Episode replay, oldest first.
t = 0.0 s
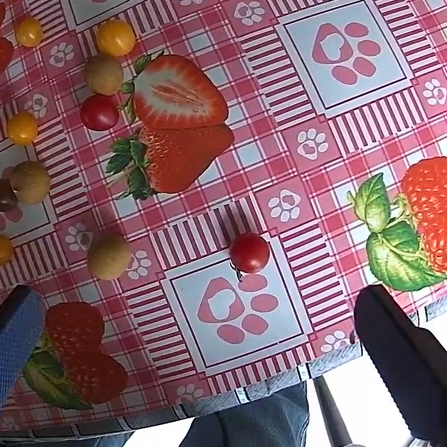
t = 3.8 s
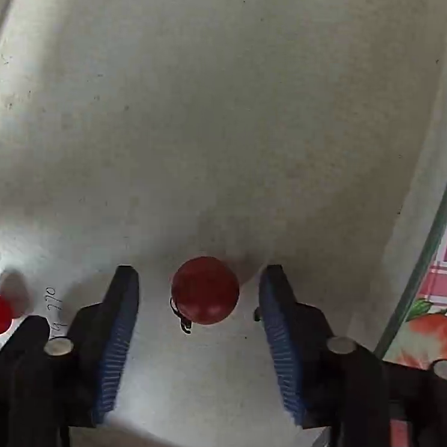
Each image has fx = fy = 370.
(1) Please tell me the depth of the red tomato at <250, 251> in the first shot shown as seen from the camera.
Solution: Approximately 200 millimeters.
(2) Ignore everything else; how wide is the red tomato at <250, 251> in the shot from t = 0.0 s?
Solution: Approximately 24 millimeters.
